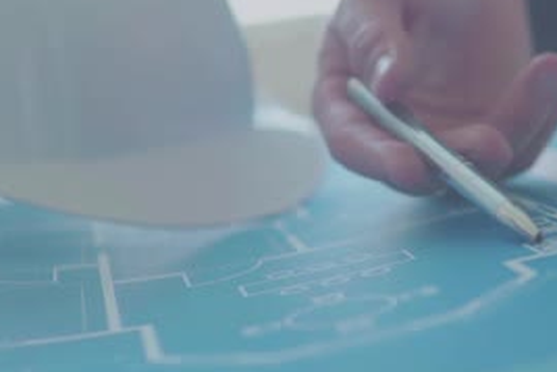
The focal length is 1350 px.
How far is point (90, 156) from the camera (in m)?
0.706
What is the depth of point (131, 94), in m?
0.719
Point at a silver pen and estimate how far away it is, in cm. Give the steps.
Pixel: (445, 163)
Endpoints: (348, 82), (541, 237)
Size in pixels = √((541 - 348)² + (237 - 82)²) = 248 px
Real size ≈ 11.5 cm
Distance = focal length · real size / size in pixels = 1350 · 11.5 / 248 = 62.6 cm
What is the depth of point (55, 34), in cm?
69.7
